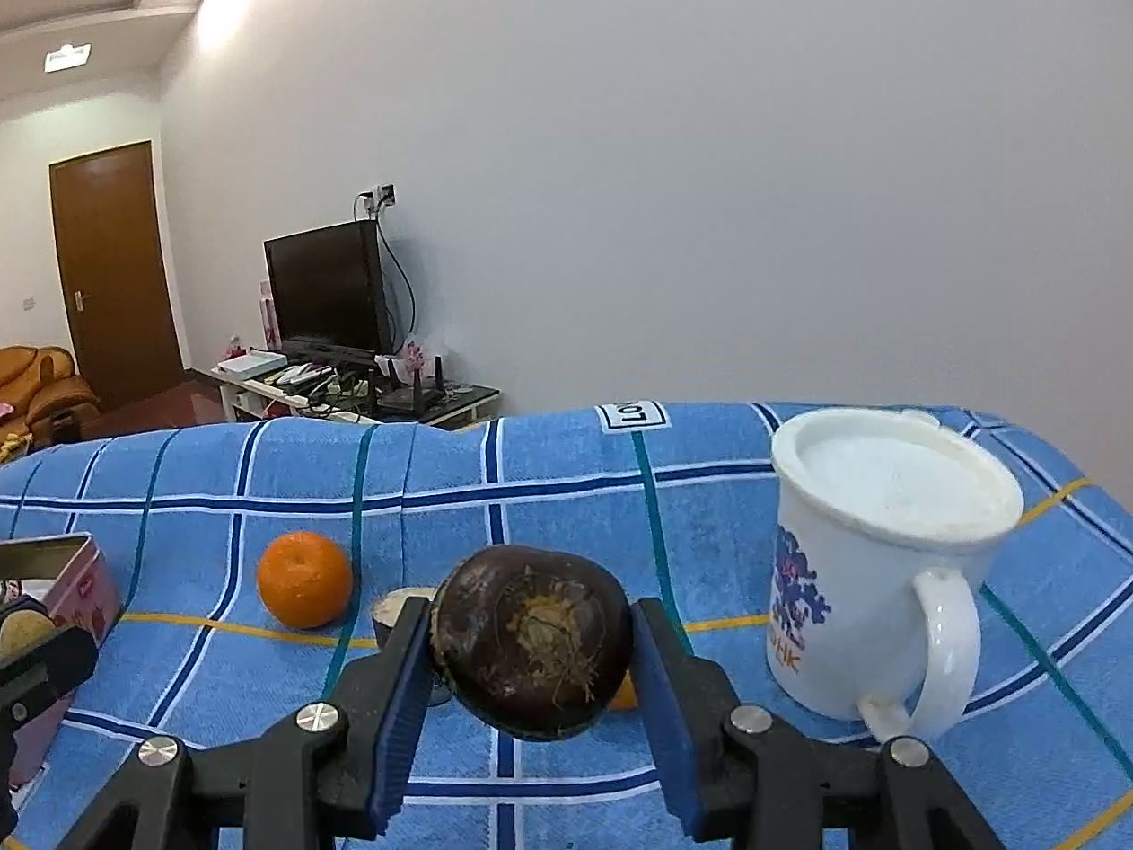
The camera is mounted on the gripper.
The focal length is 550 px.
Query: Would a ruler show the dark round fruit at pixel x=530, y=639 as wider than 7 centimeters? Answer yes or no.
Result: no
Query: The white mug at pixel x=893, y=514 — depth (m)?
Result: 0.138 meters
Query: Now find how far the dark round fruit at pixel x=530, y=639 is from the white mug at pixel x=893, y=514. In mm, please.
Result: 115 millimeters
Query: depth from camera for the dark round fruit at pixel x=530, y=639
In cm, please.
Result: 10.4 centimeters
